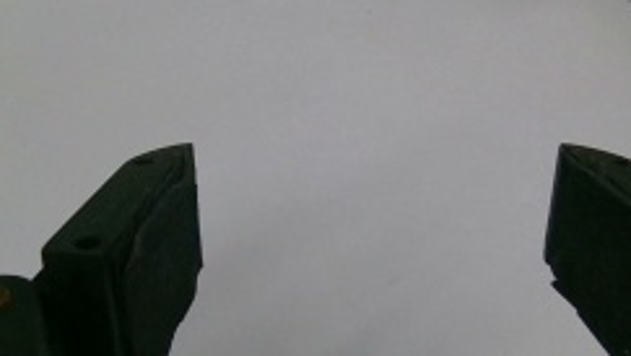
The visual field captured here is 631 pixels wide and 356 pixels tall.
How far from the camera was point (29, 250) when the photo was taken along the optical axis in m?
0.182

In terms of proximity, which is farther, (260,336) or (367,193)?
(367,193)

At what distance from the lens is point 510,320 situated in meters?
0.188

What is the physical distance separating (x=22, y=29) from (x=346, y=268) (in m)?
0.169

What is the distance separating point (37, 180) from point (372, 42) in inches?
6.01

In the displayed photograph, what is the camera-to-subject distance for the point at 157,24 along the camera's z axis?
252mm

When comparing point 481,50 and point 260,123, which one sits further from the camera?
point 481,50

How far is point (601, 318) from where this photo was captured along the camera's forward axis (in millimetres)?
89

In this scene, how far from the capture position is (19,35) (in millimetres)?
238

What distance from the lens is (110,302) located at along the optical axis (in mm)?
72

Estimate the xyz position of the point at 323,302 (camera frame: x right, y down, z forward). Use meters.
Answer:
(0.003, 0.041, 0.184)

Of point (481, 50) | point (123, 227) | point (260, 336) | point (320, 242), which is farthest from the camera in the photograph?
point (481, 50)

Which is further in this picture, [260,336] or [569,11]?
[569,11]

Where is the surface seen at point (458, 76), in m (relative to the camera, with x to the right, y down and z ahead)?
(0.066, -0.047, 0.256)

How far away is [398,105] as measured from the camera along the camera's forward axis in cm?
24.1

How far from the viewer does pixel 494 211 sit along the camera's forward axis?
0.214 metres

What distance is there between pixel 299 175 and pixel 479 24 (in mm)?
136

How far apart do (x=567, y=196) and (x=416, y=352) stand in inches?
3.85

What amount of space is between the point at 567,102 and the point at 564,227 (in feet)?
0.589

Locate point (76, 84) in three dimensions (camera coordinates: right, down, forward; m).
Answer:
(-0.094, -0.037, 0.226)

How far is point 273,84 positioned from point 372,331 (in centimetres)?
11.2

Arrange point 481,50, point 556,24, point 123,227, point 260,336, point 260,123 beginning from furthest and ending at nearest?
point 556,24
point 481,50
point 260,123
point 260,336
point 123,227

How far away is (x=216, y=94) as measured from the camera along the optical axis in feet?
0.759
